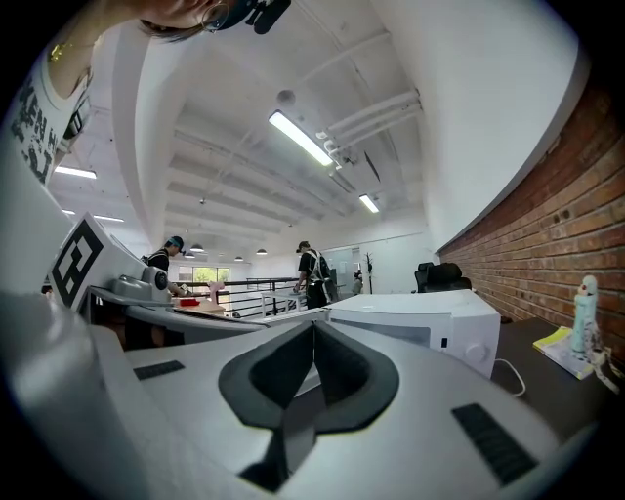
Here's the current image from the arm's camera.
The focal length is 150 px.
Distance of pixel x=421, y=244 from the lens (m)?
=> 3.942 m
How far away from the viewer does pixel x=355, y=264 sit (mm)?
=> 4864 mm
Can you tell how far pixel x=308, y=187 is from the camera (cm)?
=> 386.5 cm
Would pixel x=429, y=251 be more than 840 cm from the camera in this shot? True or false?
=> false
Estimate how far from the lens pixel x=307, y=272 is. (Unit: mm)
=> 2521 mm
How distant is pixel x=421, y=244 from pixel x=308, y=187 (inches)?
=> 148.8 in
